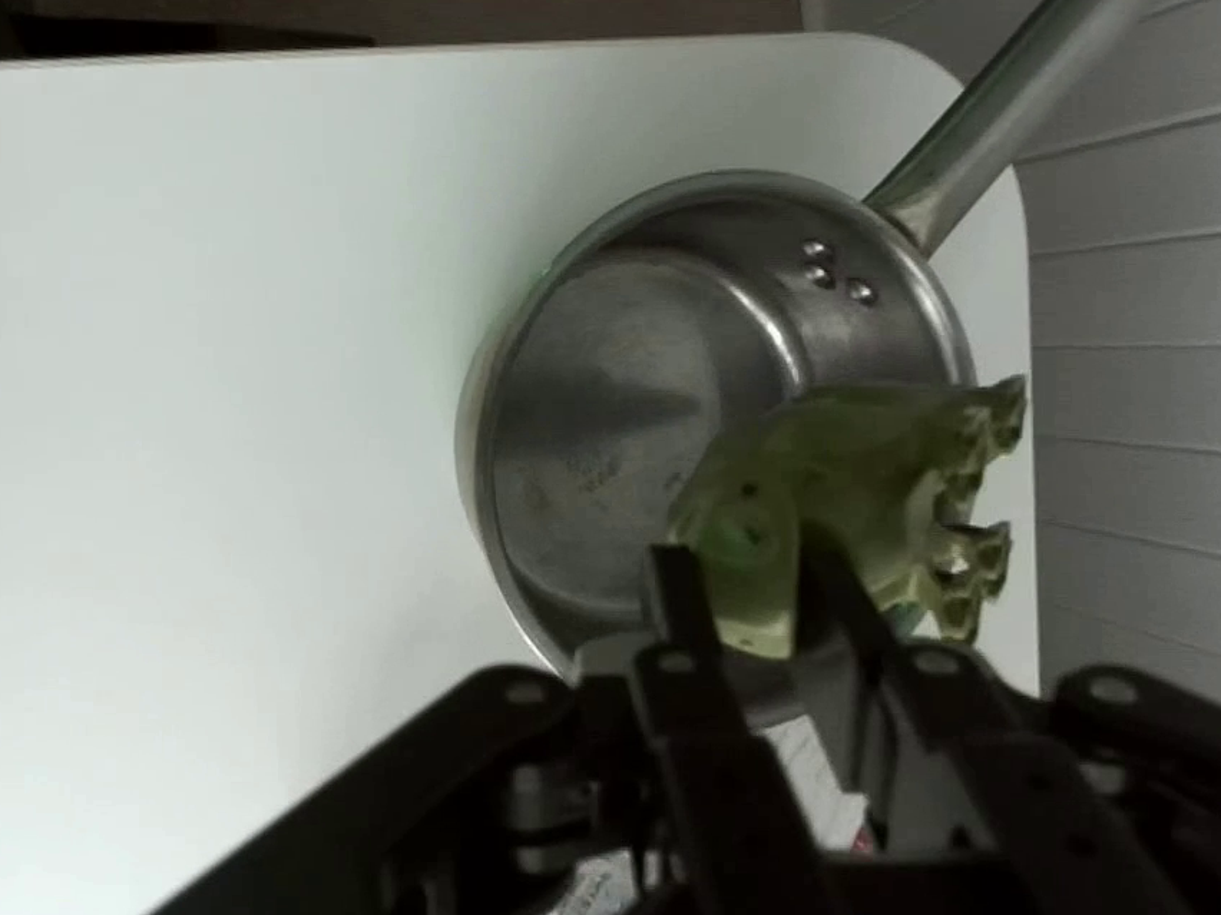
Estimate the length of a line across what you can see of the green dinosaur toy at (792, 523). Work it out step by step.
Real size ≈ 5.2 cm
Opposite edges: (669, 532), (969, 512)
Size in pixels = √((969 − 669)² + (532 − 512)²) = 301 px
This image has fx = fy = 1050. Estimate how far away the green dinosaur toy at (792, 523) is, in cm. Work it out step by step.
Depth = focal length × real size ÷ size in pixels = 1050 × 5.2 ÷ 301 = 18.1 cm
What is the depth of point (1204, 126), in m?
0.681
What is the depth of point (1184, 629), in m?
0.772
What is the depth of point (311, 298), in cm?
31.6
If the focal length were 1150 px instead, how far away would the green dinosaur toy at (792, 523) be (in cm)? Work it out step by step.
Depth = focal length × real size ÷ size in pixels = 1150 × 5.2 ÷ 301 = 19.9 cm
